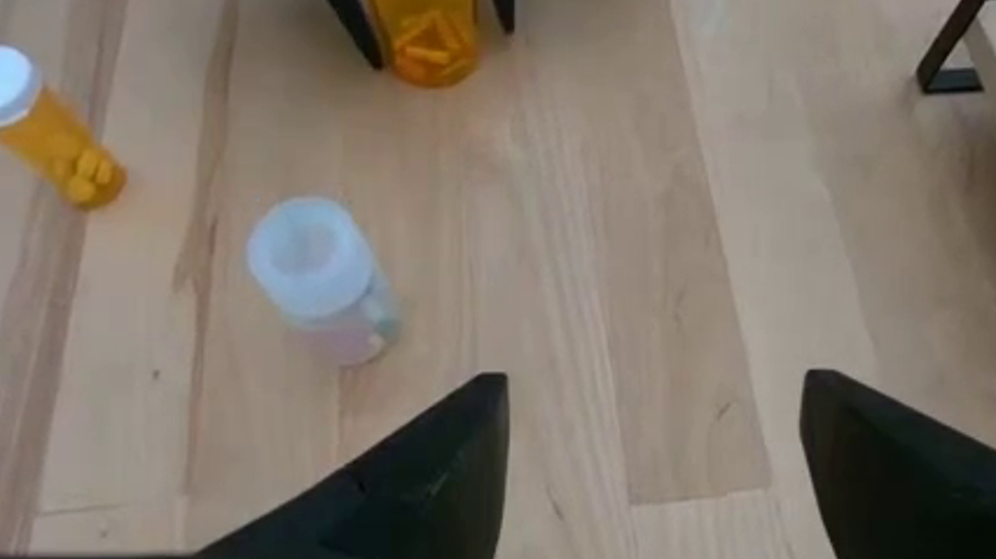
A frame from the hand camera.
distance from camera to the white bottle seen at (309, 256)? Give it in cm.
21.1 centimeters
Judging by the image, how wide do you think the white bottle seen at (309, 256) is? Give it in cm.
3.0 centimeters
